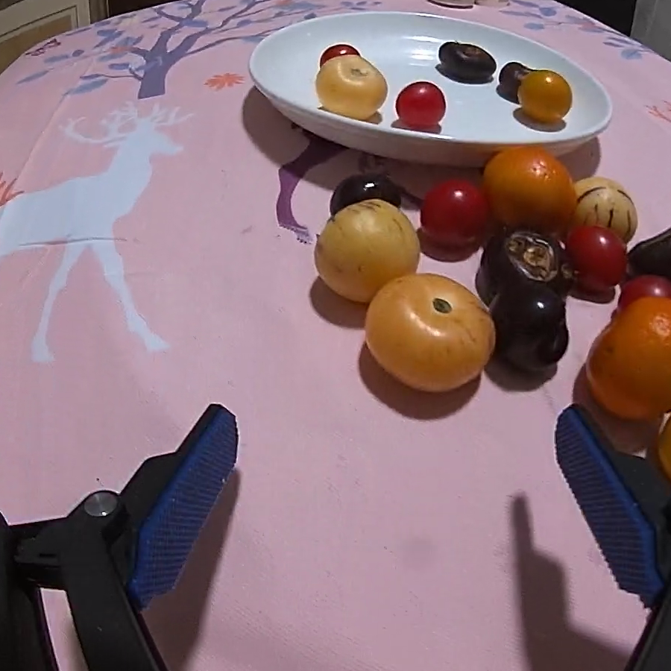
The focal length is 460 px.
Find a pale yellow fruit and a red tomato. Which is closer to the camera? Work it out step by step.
Pale yellow fruit: pixel (366, 245), depth ≈ 16.4 cm
Red tomato: pixel (453, 218), depth ≈ 19.8 cm
Depths: 16.4 < 19.8
Closer to the camera: pale yellow fruit
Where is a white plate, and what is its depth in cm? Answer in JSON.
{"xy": [399, 43], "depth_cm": 37.1}
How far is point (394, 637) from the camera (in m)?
0.101
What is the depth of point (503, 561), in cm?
11.9
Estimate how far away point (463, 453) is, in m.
0.145
